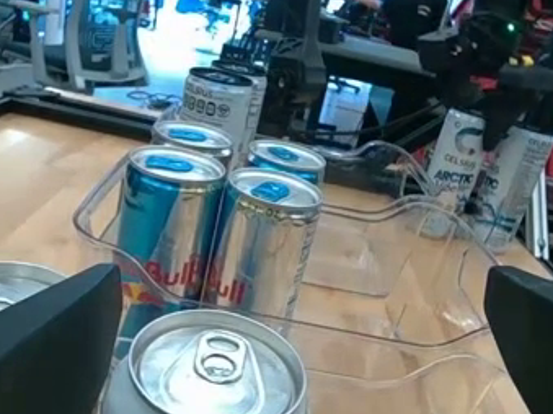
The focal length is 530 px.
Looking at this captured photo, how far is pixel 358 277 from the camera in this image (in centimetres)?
49.1

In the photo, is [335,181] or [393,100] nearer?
[335,181]

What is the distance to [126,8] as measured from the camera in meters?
2.213

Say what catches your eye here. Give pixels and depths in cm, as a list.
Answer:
- silver-topped cans [221,377]: 16.2 cm

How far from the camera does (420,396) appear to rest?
35.7 centimetres

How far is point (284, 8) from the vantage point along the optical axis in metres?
0.670

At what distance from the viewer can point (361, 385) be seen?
35.6cm

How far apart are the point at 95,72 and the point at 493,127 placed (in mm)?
1952

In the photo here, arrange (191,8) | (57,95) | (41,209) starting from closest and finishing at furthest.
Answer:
(41,209), (57,95), (191,8)

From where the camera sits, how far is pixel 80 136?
0.688 meters

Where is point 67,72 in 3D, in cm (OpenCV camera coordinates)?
(-86.9, -56.0, 215.9)

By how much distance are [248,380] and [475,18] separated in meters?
0.516

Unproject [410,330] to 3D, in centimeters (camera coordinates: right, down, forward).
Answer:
(10.7, 9.9, 42.7)

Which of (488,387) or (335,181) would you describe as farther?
(335,181)

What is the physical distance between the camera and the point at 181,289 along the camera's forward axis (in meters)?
0.286

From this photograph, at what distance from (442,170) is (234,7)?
10.150 ft

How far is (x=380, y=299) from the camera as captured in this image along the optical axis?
462 millimetres

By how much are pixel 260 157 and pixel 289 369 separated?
0.560 feet
